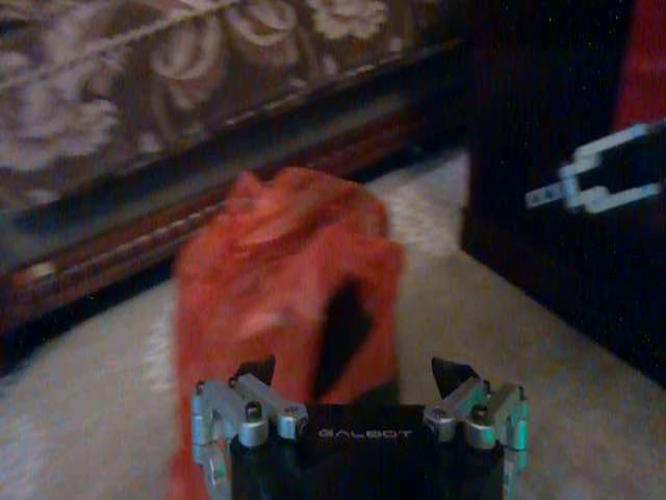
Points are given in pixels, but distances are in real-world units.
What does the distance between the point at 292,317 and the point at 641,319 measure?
19.47 inches

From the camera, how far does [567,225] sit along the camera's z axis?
53.4 centimetres

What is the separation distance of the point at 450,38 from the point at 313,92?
0.41 metres

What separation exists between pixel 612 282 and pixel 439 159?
665 millimetres

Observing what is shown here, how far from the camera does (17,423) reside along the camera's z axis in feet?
2.04

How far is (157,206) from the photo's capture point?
772mm

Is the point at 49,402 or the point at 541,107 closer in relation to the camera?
the point at 541,107

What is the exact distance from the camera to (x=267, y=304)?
27.0 centimetres

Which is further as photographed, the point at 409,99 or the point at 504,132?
the point at 409,99

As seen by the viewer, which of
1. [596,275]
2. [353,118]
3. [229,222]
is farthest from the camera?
[353,118]

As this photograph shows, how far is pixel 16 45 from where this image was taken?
1.849 ft

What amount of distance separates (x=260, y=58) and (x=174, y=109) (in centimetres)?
18.9

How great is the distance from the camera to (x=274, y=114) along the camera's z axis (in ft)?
2.46

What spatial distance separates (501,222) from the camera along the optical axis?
646 mm

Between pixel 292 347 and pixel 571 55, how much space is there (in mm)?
487

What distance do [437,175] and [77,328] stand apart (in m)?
1.00

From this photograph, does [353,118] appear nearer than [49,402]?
No

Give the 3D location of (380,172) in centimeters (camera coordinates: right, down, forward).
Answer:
(13.7, -20.1, 111.8)

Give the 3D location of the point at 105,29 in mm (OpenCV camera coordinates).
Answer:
(-417, -300, 601)

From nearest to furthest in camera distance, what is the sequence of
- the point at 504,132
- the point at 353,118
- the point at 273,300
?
the point at 273,300
the point at 504,132
the point at 353,118

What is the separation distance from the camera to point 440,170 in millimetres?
1042

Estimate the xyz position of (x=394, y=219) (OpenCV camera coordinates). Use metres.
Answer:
(0.150, -0.069, 0.903)

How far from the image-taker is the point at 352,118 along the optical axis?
0.93 m
